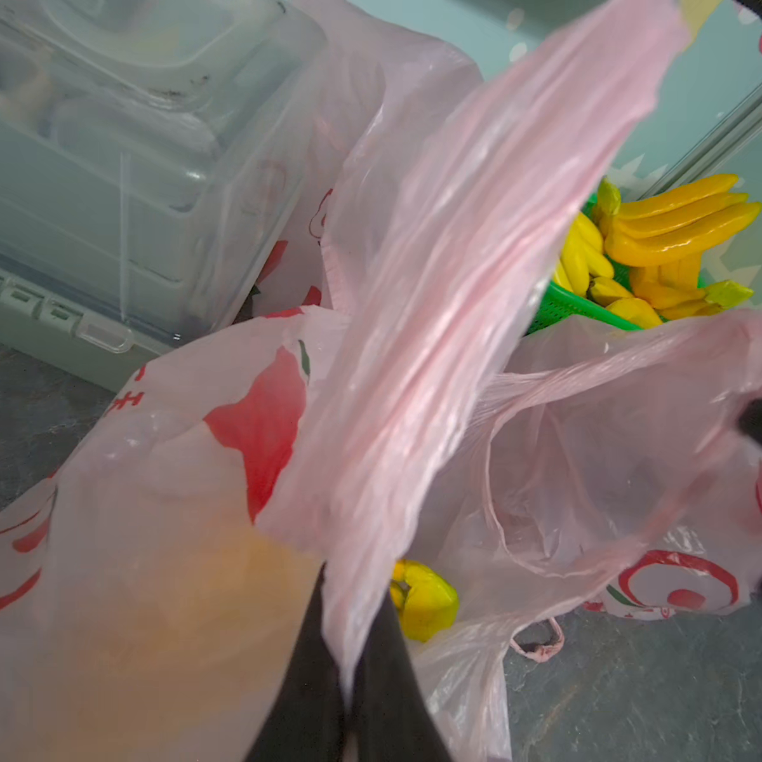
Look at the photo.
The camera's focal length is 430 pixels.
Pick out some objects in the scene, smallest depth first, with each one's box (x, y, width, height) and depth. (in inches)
1. yellow toy fruit: [590, 277, 44, 30], 23.1 in
2. yellow toy fruit: [606, 202, 155, 65], 23.3 in
3. yellow toy fruit: [614, 192, 135, 46], 24.0 in
4. yellow toy fruit: [617, 174, 122, 46], 24.4 in

